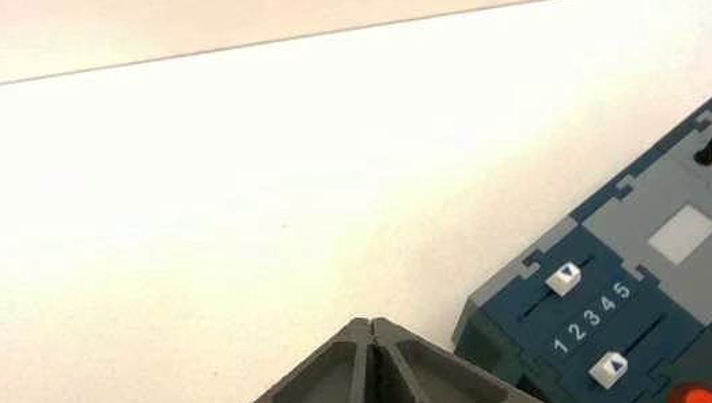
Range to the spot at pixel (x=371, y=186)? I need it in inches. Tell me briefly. I'd say 21.1 inches.
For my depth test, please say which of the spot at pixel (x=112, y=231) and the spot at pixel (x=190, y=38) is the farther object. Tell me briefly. That would be the spot at pixel (x=190, y=38).
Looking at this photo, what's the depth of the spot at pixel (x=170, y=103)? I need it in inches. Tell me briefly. Roughly 23.3 inches from the viewpoint.
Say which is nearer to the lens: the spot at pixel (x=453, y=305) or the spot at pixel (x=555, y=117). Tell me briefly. Should be the spot at pixel (x=453, y=305).
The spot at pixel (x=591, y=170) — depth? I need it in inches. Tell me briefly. Maybe 21.6 inches.
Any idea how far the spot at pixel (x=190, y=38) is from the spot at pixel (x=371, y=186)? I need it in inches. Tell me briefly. Roughly 10.0 inches in a straight line.
